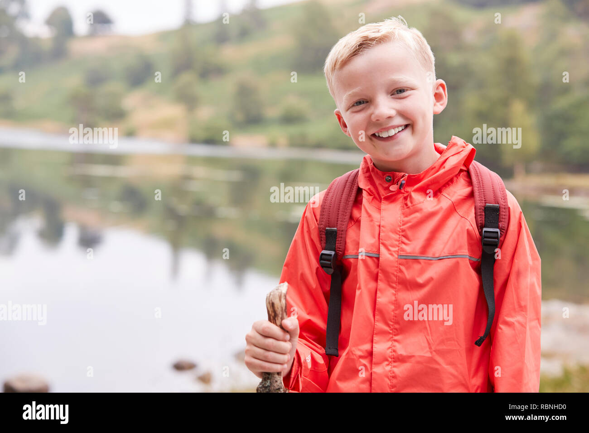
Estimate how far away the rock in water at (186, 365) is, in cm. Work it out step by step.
Endpoints: (172, 365), (196, 365)
Actual size ≈ 31.4 cm
Size in the image = 196 - 172 = 24 px
Focal length ≈ 550 px
Depth = focal length · actual size / size in the image = 550 · 31.4 / 24 = 719.6 cm
